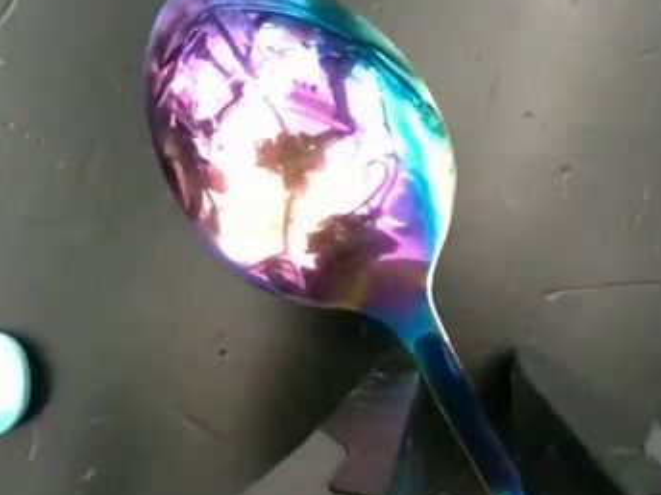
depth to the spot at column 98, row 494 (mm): 104
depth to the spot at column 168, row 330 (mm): 107
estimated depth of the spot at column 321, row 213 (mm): 92
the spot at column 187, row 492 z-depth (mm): 104
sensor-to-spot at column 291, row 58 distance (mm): 94
